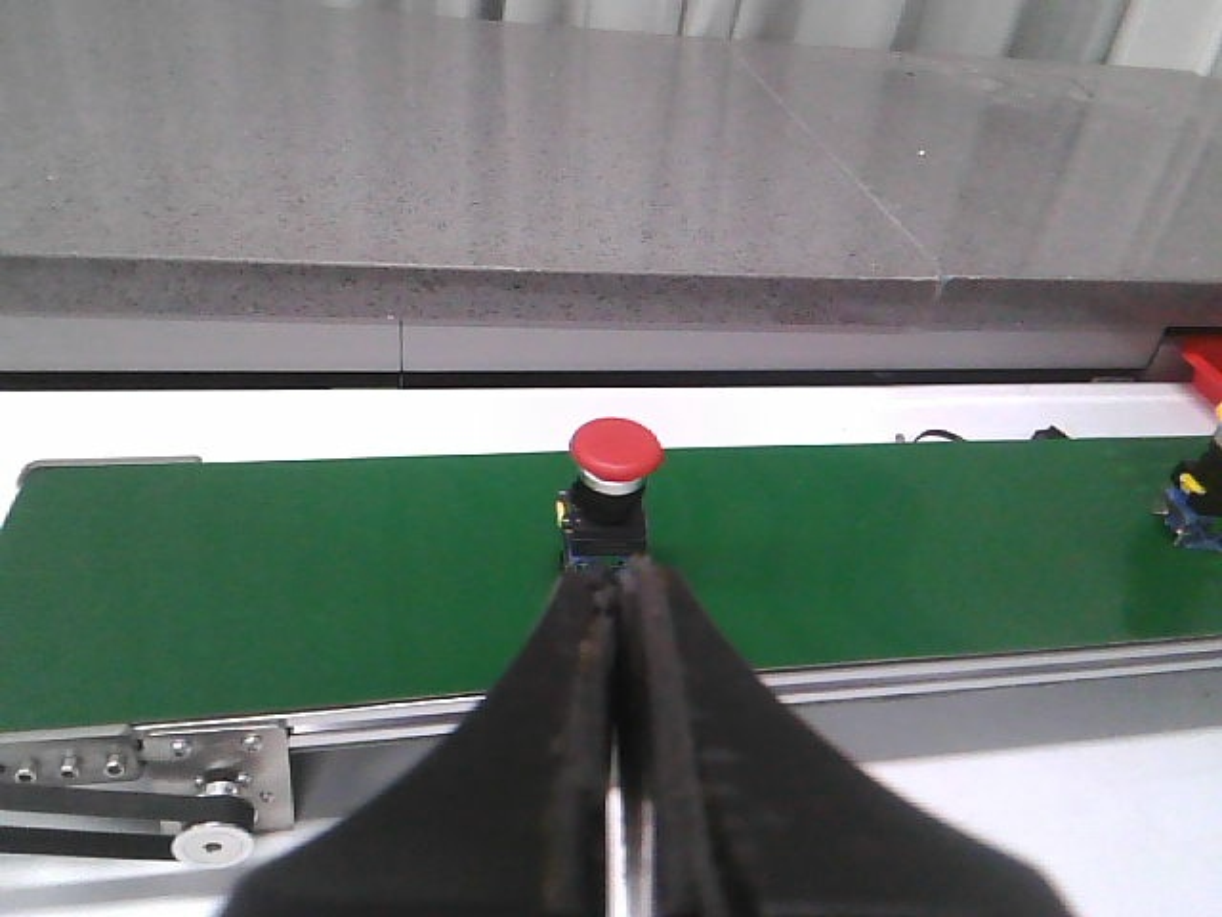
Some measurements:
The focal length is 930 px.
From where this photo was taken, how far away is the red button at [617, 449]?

379 millimetres.

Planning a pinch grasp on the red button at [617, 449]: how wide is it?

38 millimetres.

